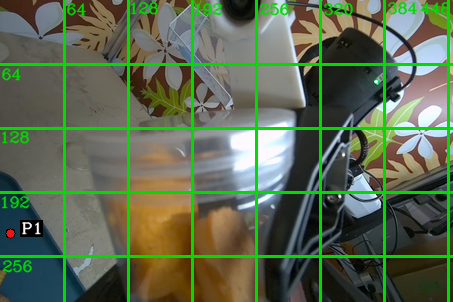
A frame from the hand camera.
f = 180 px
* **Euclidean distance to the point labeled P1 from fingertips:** 36.9 centimeters.
